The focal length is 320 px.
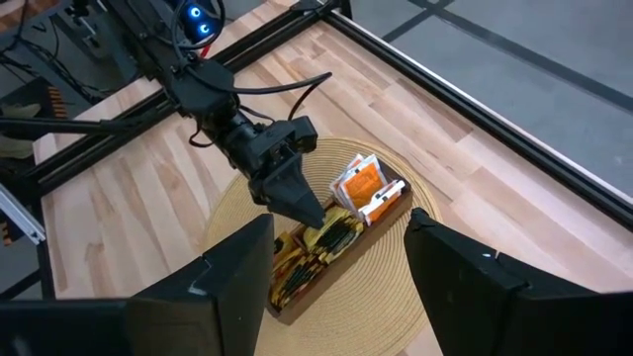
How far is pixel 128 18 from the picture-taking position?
0.356 metres

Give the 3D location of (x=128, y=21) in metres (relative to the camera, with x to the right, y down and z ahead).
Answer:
(-0.207, -0.172, 0.356)

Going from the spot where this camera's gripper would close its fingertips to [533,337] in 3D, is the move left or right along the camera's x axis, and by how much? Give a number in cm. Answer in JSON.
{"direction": "right", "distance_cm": 2.6}

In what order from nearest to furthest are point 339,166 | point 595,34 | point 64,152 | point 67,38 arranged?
point 339,166 < point 64,152 < point 595,34 < point 67,38

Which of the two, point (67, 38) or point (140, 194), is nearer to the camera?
point (140, 194)

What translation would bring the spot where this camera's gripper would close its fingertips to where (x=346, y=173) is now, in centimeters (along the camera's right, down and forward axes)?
(3.4, -2.2, 33.0)

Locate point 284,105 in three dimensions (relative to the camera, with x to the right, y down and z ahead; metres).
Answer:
(-0.059, -0.140, 0.641)

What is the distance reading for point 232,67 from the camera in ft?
2.360

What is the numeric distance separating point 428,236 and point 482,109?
51.3 centimetres

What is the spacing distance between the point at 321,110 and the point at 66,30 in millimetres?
2697

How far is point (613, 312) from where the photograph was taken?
0.040 meters

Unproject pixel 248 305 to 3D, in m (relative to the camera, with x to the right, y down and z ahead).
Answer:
(-0.016, 0.031, 0.077)

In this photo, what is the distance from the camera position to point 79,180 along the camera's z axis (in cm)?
65.9

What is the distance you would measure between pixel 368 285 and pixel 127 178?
1.653 feet

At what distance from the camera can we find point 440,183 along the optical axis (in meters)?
0.486

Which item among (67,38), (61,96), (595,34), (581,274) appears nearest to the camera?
(581,274)

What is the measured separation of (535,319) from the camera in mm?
52

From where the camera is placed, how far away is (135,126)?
0.677 m

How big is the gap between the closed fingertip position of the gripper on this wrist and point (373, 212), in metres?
0.302

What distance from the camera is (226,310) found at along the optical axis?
0.209ft

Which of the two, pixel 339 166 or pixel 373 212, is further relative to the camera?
pixel 339 166

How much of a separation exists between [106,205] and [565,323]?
2.327 ft

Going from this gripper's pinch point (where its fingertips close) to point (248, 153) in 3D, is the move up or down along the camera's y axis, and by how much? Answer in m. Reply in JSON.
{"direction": "up", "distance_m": 0.041}

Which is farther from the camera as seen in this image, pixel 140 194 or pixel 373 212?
pixel 140 194

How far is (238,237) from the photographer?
0.281 ft

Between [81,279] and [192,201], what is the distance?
0.721 feet

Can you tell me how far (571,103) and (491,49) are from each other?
49.7cm
